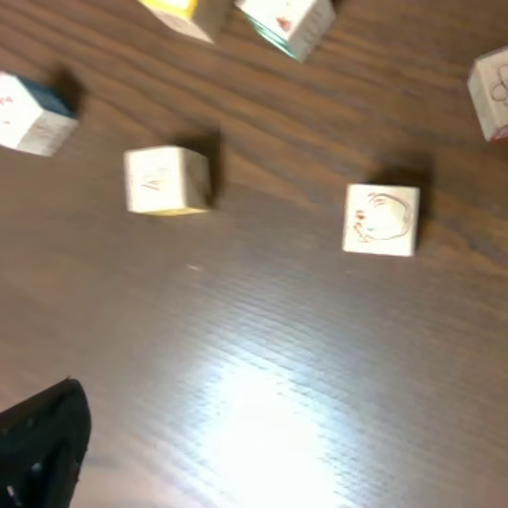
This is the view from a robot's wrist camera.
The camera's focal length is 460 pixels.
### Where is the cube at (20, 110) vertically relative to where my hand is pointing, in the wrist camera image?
up 3.9 cm

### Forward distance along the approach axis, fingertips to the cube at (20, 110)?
18.1 cm

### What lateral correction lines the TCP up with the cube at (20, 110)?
left 15.5 cm

